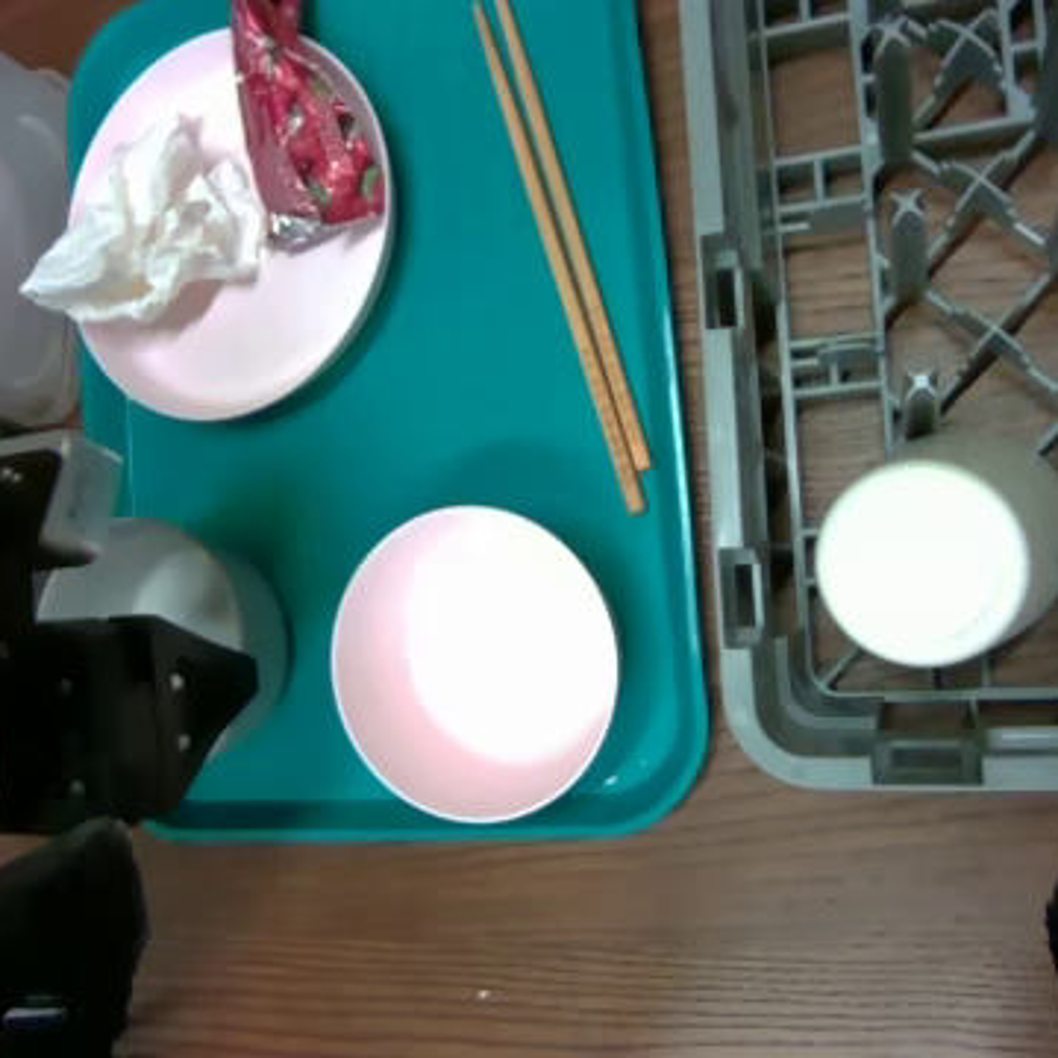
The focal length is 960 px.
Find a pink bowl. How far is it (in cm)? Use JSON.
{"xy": [474, 633], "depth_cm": 40.1}
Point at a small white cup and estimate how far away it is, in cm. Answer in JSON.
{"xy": [950, 527], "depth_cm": 24.8}
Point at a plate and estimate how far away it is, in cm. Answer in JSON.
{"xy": [245, 339], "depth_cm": 45.6}
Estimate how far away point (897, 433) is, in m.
0.35
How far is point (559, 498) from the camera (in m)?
0.41
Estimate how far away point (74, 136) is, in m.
0.49
